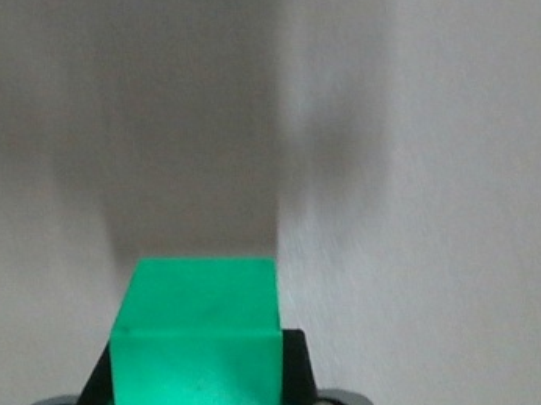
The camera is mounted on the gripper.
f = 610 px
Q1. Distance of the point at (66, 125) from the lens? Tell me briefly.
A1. Close to 17.4 cm.

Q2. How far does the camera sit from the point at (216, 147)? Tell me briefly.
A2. About 17.9 cm from the camera.

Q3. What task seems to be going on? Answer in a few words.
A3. Handling a green block

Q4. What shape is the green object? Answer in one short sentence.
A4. It is shaped like a cube.

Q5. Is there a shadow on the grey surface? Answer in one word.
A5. Yes

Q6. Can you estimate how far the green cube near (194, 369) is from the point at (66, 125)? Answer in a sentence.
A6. It's about 8.6 cm.

